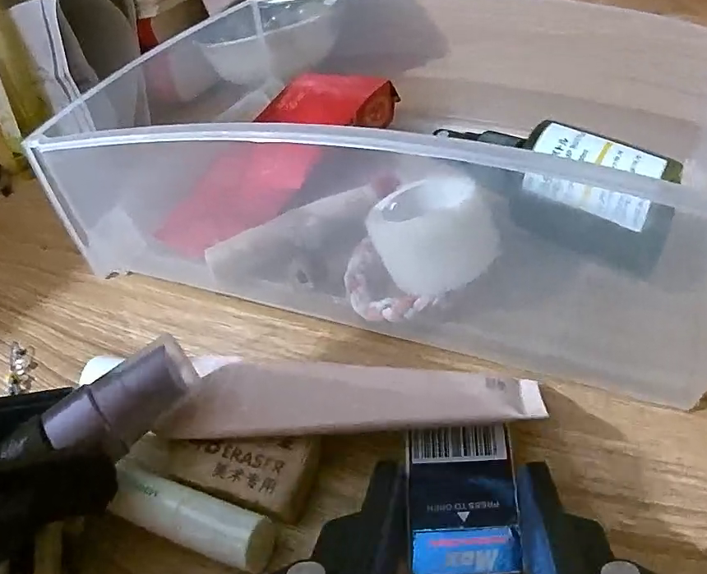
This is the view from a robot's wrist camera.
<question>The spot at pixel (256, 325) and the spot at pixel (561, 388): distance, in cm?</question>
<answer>10.7</answer>
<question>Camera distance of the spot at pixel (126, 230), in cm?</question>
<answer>19.3</answer>
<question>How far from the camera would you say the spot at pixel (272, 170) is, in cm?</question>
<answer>13.0</answer>
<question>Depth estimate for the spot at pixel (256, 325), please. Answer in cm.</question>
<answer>18.3</answer>
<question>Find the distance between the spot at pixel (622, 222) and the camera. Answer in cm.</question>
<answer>9.2</answer>
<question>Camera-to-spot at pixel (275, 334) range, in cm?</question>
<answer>17.7</answer>
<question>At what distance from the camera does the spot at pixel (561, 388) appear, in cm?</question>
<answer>13.9</answer>
